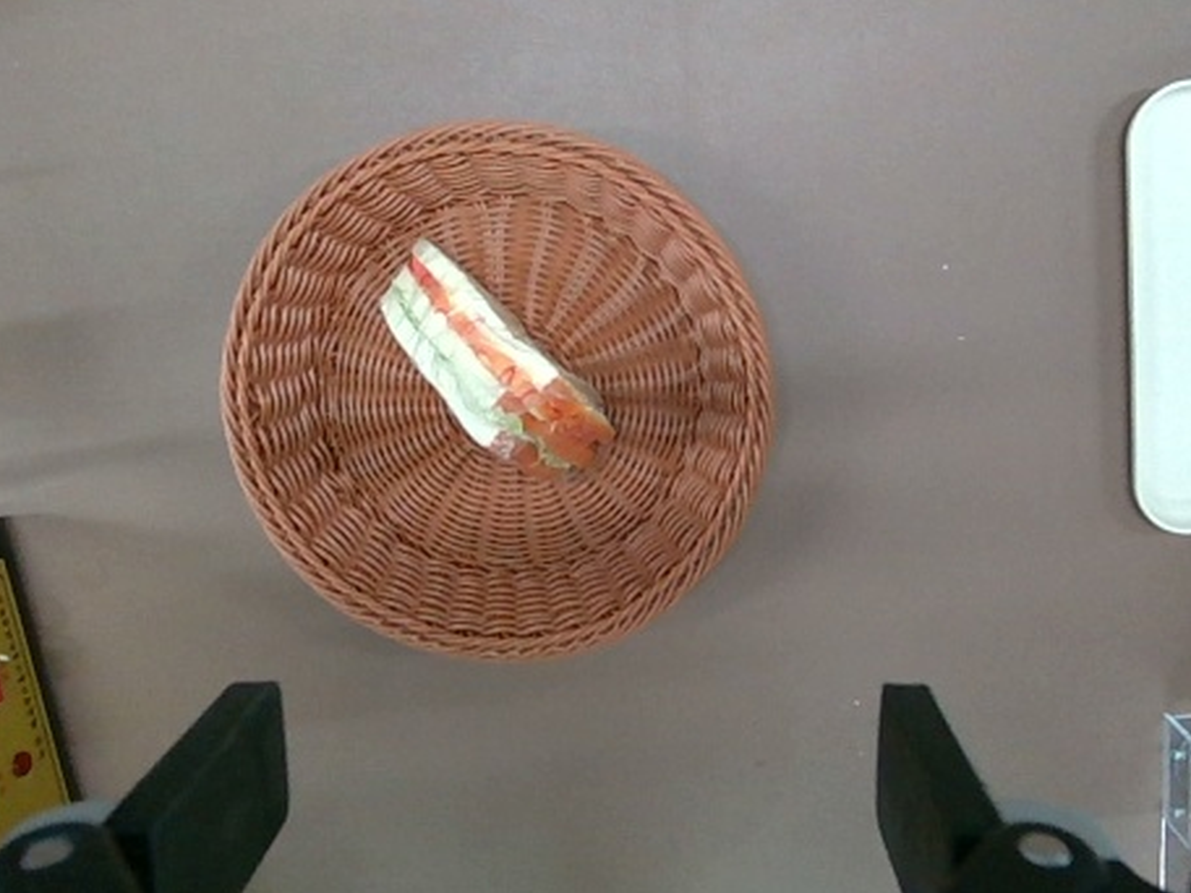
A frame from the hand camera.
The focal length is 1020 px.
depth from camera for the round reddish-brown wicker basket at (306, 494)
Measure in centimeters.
56.8 cm, roughly.
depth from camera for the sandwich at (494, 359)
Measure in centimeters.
48.5 cm, roughly.
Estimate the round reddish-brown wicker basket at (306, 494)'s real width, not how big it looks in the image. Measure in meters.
It's about 0.291 m across.
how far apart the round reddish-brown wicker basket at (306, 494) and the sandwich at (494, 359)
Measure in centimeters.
roughly 16.4 cm
